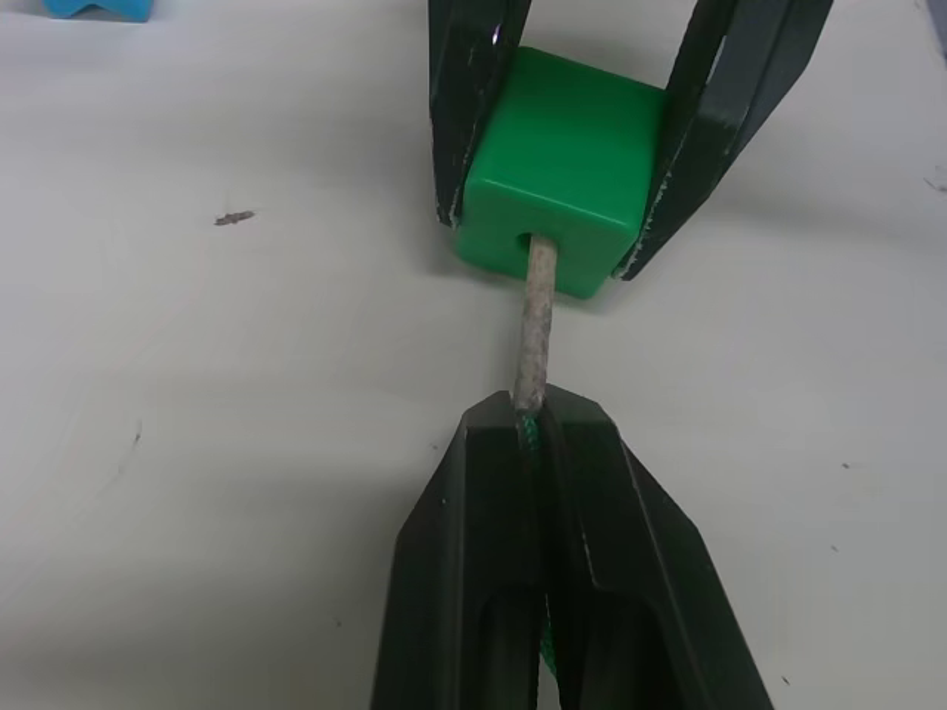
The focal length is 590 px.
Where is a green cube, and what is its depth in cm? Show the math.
Pixel: (564, 163)
Edge pixels: (478, 148), (644, 201)
Apparent size = sqrt((644 - 478)**2 + (201 - 148)**2) = 174 px
Actual size ~ 2.7 cm
Distance = focal length * actual size / apparent size = 590 * 2.7 / 174 = 9.2 cm
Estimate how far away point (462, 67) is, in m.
0.084
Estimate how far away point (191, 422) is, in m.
0.098
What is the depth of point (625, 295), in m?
0.114
